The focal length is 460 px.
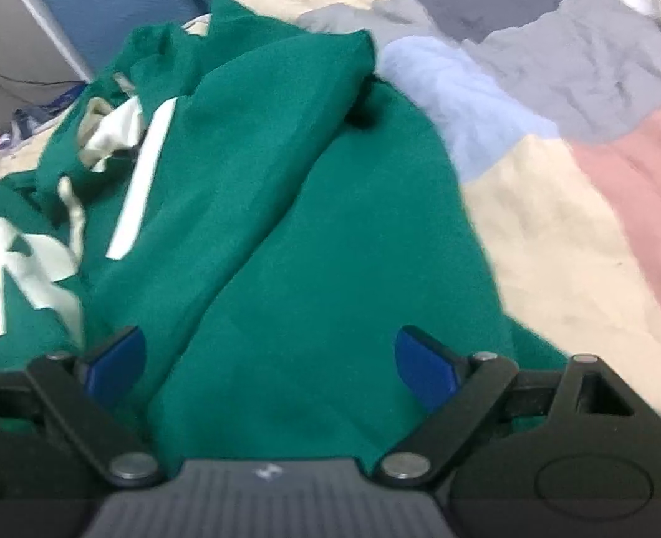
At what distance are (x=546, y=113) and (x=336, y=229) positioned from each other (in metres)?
0.165

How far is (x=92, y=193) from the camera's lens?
45.5 cm

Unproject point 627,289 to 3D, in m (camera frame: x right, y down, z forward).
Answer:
(0.140, 0.013, 0.186)

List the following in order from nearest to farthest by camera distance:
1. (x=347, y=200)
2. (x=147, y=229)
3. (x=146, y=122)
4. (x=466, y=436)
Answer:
(x=466, y=436) < (x=347, y=200) < (x=147, y=229) < (x=146, y=122)

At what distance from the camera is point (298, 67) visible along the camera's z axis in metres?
0.315

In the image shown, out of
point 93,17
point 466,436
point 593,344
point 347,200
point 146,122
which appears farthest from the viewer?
point 93,17

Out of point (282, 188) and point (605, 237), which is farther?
point (282, 188)

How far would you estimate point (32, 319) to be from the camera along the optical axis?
0.221 m

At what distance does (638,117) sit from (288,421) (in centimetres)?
27.3

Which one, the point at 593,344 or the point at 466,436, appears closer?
the point at 466,436

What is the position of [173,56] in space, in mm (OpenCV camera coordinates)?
(-192, -263, 510)

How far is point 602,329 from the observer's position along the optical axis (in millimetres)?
181

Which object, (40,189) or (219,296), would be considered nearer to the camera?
(219,296)

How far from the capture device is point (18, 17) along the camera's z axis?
1.029 metres

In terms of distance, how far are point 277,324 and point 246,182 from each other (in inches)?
4.54

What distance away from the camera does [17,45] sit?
1.091m

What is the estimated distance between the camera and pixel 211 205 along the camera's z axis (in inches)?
12.83

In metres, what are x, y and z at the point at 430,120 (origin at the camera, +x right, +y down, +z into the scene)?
(0.064, -0.091, 0.274)

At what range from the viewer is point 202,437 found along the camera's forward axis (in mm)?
216

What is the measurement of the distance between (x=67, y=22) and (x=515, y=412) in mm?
1524

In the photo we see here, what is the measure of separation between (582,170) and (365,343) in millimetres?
152

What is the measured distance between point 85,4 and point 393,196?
135.6 centimetres

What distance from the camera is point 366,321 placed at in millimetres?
208
